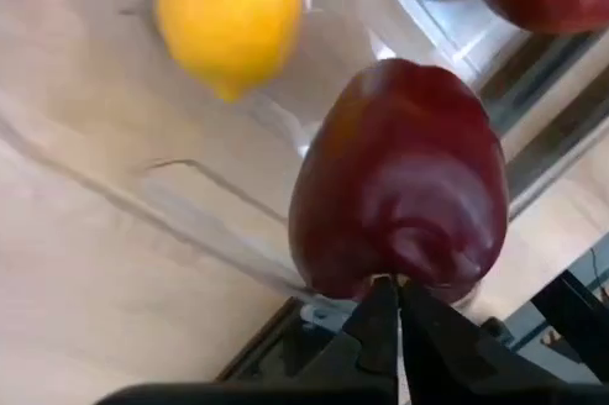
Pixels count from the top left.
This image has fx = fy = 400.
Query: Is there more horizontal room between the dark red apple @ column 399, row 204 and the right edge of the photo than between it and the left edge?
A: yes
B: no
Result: B: no
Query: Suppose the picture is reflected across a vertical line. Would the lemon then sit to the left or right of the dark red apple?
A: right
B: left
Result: A: right
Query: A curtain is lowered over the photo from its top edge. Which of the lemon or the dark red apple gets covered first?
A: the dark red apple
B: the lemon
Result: B: the lemon
